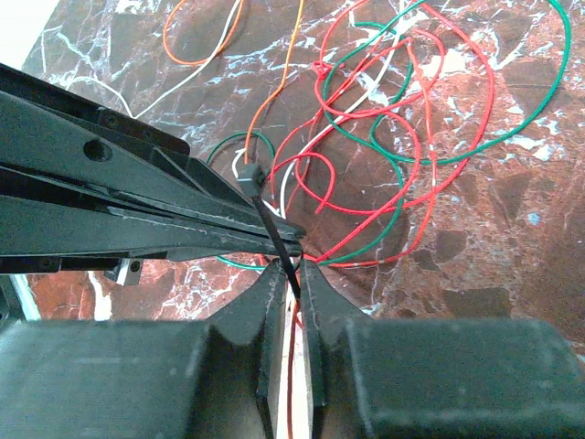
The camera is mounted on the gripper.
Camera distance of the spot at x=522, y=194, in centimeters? 15.5 cm.
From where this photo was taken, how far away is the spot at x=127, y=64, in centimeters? 36.1 cm.
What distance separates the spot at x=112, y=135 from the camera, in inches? 5.7 in.
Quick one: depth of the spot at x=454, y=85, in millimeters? 183 mm.
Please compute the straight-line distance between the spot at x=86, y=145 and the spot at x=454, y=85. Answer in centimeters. 17.1 cm.
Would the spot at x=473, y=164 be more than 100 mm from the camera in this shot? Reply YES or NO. YES.
